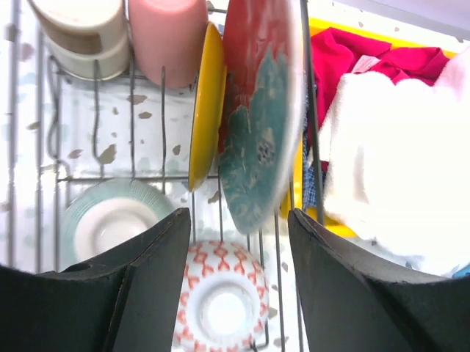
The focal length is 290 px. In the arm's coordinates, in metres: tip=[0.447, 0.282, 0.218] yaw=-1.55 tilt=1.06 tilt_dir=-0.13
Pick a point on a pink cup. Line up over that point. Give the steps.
Pink cup: at (167, 27)
Going straight down, the gripper lands at: (197, 223)
Gap right in the picture ≈ -0.042 m
Gap up in the picture ≈ 0.150 m
Picture right, in the arm's axes = (cos(yaw), sin(yaw)) = (cos(-1.55), sin(-1.55)) = (0.021, -1.000)
Picture up, in the arm's axes = (-sin(yaw), cos(yaw)) = (1.000, 0.021)
Move = gap right × picture right + gap up × picture up = -0.042 × (0.021, -1.000) + 0.150 × (1.000, 0.021) = (0.149, 0.045) m
New position = tip + move = (0.447, 0.282) + (0.149, 0.045) = (0.596, 0.327) m
Distance to move = √(0.149² + 0.045²) = 0.156 m
Lined up before moving (within 0.02 m)? 0.156 ≥ 0.02, so no
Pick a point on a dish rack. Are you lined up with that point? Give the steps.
Dish rack: at (61, 179)
Going straight down, the gripper lands at: (197, 223)
Gap right in the picture ≈ -0.144 m
Gap up in the picture ≈ 0.044 m
Picture right, in the arm's axes = (cos(yaw), sin(yaw)) = (cos(-1.55), sin(-1.55)) = (0.021, -1.000)
Picture up, in the arm's axes = (-sin(yaw), cos(yaw)) = (1.000, 0.021)
Move = gap right × picture right + gap up × picture up = -0.144 × (0.021, -1.000) + 0.044 × (1.000, 0.021) = (0.041, 0.145) m
New position = tip + move = (0.447, 0.282) + (0.041, 0.145) = (0.488, 0.427) m
Distance to move = √(0.041² + 0.145²) = 0.151 m
Lined up (within 0.02 m)? 0.151 ≥ 0.02, so no
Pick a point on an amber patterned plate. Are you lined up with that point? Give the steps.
Amber patterned plate: at (224, 300)
Going straight down, the gripper lands at: (197, 223)
Gap right in the picture ≈ 0.017 m
Gap up in the picture ≈ -0.070 m
Picture right, in the arm's axes = (cos(yaw), sin(yaw)) = (cos(-1.55), sin(-1.55)) = (0.021, -1.000)
Picture up, in the arm's axes = (-sin(yaw), cos(yaw)) = (1.000, 0.021)
Move = gap right × picture right + gap up × picture up = 0.017 × (0.021, -1.000) + (-0.070) × (1.000, 0.021) = (-0.070, -0.018) m
New position = tip + move = (0.447, 0.282) + (-0.070, -0.018) = (0.377, 0.264) m
Distance to move = √((-0.070)² + (-0.018)²) = 0.072 m
Lined up (within 0.02 m)? 0.072 ≥ 0.02, so no
